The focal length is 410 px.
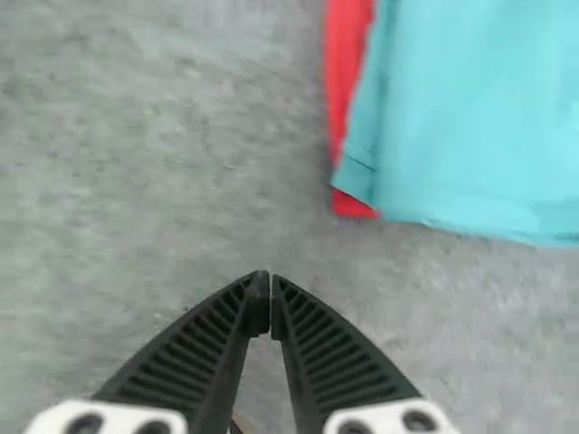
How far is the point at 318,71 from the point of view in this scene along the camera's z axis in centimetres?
24.5

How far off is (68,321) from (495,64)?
271mm

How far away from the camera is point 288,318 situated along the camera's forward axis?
111mm

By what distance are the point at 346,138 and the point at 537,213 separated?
12.1 centimetres

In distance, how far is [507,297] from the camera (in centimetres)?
26.9

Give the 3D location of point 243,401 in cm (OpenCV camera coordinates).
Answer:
(-3.1, 10.4, 23.1)

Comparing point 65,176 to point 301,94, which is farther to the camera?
point 301,94

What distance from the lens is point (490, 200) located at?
0.756 feet

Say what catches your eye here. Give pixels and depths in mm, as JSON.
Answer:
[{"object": "red shirt", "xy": [348, 81], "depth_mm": 235}, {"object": "teal shirt", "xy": [462, 109], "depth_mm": 224}]

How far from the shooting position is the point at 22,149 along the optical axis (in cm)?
21.0

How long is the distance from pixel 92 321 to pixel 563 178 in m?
0.279

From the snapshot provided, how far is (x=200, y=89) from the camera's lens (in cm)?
23.0

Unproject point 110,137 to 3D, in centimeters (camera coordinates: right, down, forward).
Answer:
(-10.1, -4.3, 21.9)

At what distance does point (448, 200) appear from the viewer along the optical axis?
218mm

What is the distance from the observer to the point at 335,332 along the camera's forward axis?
105mm

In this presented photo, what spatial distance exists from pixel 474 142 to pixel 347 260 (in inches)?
3.85
